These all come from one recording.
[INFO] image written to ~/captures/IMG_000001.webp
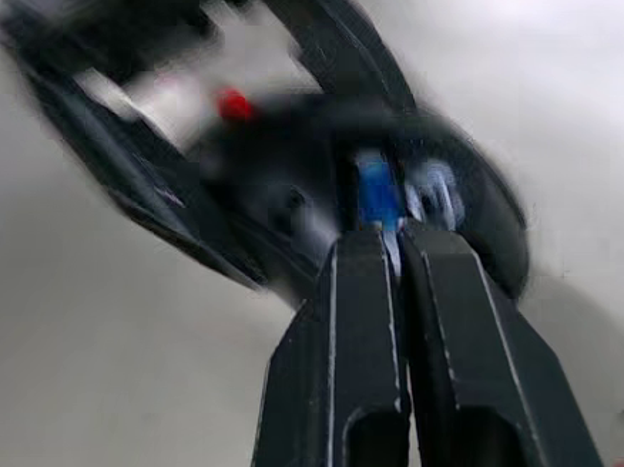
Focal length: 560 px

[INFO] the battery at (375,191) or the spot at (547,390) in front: The spot at (547,390)
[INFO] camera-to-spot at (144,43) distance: 156 millimeters
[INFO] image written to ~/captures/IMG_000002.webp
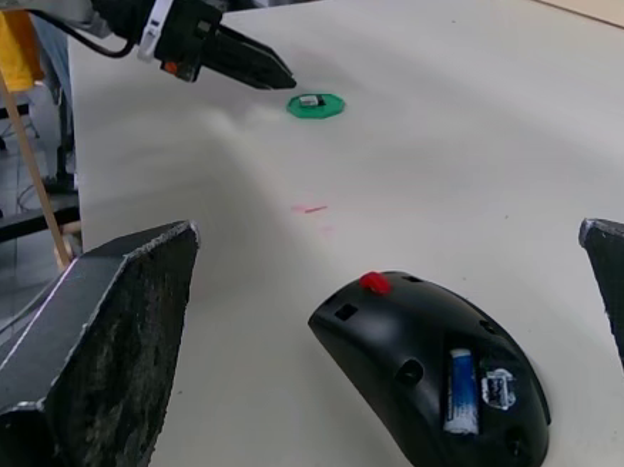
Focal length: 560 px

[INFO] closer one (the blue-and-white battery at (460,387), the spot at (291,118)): The blue-and-white battery at (460,387)
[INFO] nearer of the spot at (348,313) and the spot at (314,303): The spot at (348,313)
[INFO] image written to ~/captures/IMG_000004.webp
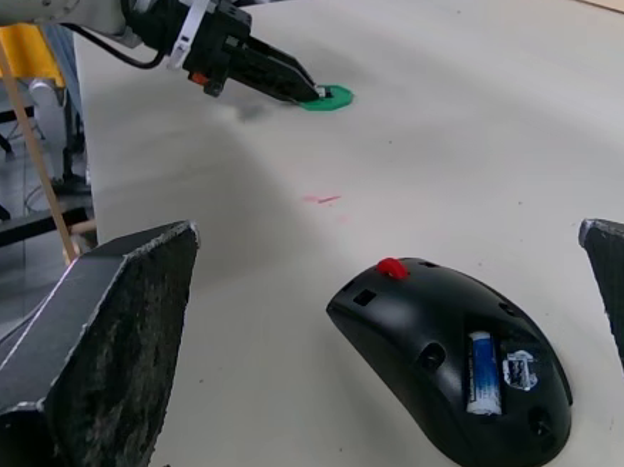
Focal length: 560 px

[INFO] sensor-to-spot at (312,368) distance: 238 millimeters
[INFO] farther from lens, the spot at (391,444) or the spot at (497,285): The spot at (497,285)
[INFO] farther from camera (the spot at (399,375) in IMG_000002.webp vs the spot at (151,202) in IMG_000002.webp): The spot at (151,202) in IMG_000002.webp
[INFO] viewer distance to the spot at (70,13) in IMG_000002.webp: 403 millimeters
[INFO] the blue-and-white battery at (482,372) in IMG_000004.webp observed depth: 196 millimeters
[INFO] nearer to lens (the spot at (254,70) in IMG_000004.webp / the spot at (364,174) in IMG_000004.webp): The spot at (364,174) in IMG_000004.webp
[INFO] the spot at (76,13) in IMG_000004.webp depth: 404 millimeters
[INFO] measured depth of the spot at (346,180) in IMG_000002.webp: 369 millimeters
